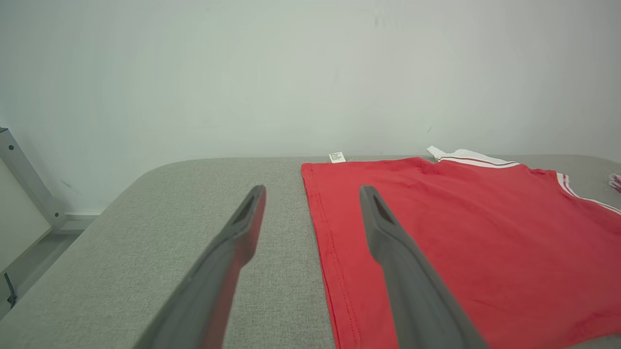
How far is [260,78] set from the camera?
1.752ft

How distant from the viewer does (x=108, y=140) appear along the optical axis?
0.59 meters

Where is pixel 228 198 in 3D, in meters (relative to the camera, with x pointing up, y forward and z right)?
(-0.043, 0.335, -0.113)

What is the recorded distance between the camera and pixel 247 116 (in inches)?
22.64

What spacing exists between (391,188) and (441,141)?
1.268ft

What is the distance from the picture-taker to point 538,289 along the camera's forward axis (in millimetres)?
208

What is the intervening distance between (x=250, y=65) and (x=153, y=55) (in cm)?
21.2

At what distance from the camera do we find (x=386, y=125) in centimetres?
60.1

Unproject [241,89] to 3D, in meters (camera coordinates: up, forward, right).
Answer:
(0.181, 0.544, -0.154)

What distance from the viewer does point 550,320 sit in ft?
0.60

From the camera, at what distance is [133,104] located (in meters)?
0.55

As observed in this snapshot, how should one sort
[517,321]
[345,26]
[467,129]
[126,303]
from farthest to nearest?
[467,129] > [345,26] > [126,303] > [517,321]

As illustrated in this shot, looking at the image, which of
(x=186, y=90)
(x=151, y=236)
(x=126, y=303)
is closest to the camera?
(x=126, y=303)

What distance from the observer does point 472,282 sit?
216 millimetres

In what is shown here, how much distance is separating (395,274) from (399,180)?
30.9 centimetres

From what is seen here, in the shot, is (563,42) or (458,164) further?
(563,42)

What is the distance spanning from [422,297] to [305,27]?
53.8cm

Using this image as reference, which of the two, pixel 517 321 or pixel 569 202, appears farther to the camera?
pixel 569 202

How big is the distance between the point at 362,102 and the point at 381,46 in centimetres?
12.6

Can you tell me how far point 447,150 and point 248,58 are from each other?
56.3cm

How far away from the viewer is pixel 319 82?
54.3 cm

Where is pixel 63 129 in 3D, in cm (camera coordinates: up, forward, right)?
(9.9, 57.1, -62.0)

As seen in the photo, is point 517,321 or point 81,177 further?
point 81,177
